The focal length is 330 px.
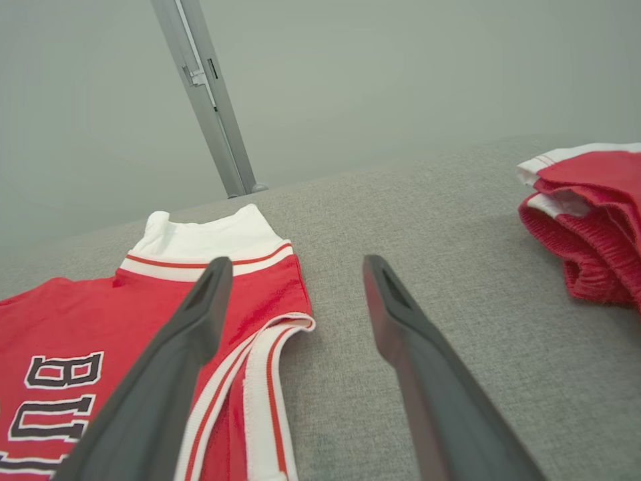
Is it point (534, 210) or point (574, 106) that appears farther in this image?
point (574, 106)

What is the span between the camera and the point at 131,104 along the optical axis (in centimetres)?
59.2

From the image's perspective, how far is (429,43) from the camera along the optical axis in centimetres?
59.9

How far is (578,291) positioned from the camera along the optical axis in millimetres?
191

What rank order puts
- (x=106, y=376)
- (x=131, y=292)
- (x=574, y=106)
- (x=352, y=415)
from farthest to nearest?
1. (x=574, y=106)
2. (x=131, y=292)
3. (x=106, y=376)
4. (x=352, y=415)

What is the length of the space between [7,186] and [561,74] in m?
1.168

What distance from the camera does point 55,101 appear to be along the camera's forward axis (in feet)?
1.867

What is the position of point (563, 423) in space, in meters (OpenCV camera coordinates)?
(0.106, 0.080, 0.152)

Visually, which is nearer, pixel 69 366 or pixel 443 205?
pixel 69 366

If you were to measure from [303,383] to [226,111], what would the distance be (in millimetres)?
586

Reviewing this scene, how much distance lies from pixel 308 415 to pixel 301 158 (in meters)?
0.593

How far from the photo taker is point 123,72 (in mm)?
560

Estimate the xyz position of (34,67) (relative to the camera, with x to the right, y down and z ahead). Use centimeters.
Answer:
(-52.4, -32.0, 53.3)

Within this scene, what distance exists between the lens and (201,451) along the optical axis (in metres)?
0.155

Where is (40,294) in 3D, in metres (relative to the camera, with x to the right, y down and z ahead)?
(-0.254, 0.050, 0.269)

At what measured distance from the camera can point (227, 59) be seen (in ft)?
1.897

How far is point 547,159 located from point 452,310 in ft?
0.393

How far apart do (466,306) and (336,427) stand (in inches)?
4.13

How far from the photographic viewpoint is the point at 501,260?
0.234m

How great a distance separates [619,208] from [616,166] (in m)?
0.049

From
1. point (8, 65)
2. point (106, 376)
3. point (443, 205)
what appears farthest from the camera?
point (8, 65)

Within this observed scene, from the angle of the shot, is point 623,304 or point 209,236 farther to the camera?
point 209,236

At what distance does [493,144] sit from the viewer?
40.7 cm
